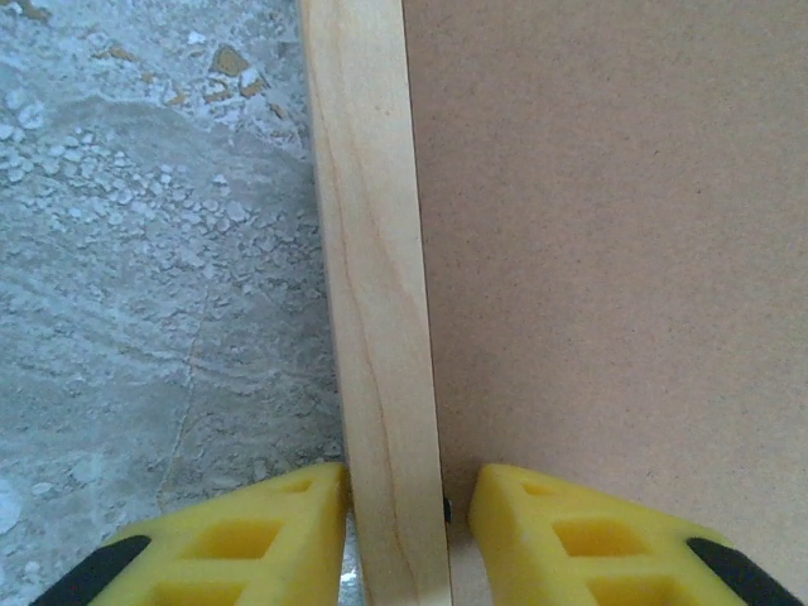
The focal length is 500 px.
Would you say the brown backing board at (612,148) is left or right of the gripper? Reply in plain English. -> The brown backing board at (612,148) lies to the gripper's right.
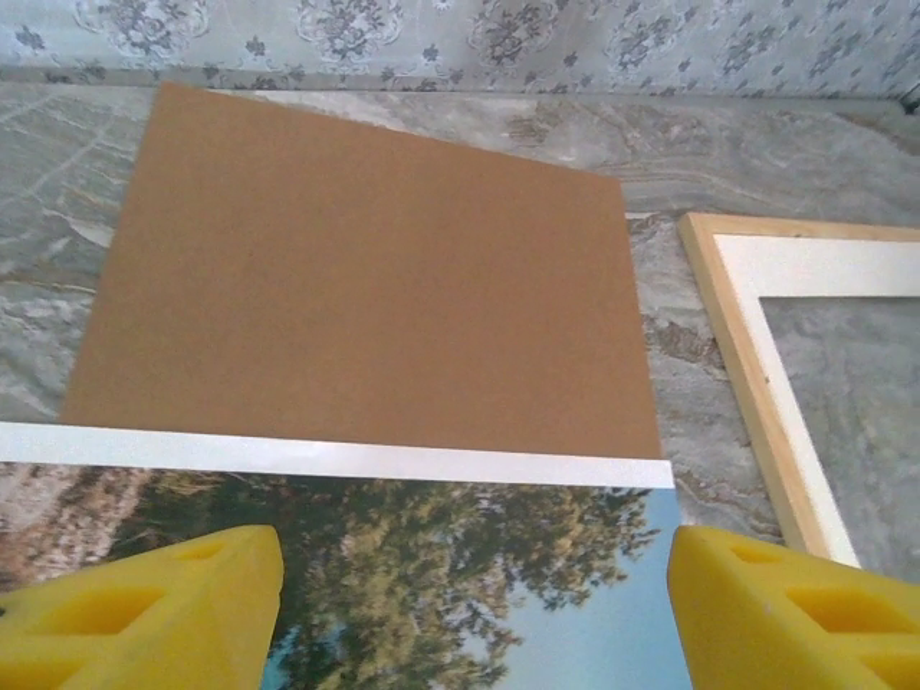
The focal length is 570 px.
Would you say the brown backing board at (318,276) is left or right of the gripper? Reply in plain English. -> The brown backing board at (318,276) lies to the gripper's left.
